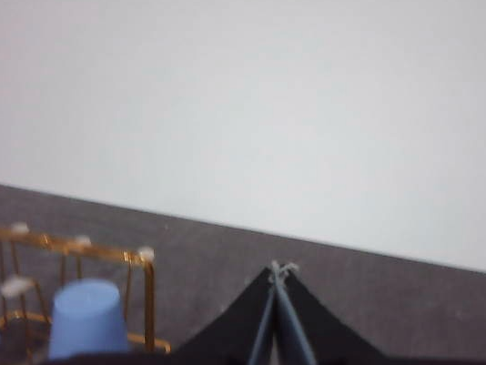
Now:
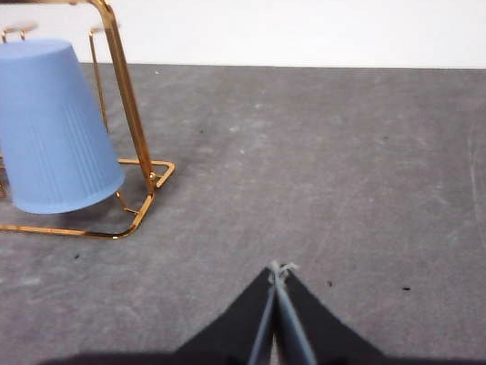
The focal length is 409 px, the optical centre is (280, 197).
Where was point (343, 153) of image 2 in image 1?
hidden
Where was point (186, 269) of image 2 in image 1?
out of view
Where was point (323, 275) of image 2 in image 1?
out of view
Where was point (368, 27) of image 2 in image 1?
[345, 216]
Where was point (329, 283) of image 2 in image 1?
out of view
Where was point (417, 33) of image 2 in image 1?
[384, 227]
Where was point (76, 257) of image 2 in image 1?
out of view
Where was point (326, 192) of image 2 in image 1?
out of view
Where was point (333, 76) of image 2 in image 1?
[313, 252]
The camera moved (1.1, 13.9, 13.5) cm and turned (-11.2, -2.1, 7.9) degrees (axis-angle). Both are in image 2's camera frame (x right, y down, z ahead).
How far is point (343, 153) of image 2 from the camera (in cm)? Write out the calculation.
Match in image 1: hidden, so can't triangulate
Depth: about 45.5 cm
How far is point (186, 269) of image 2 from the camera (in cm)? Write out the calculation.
Match in image 1: out of view, so can't triangulate
Depth: about 30.7 cm
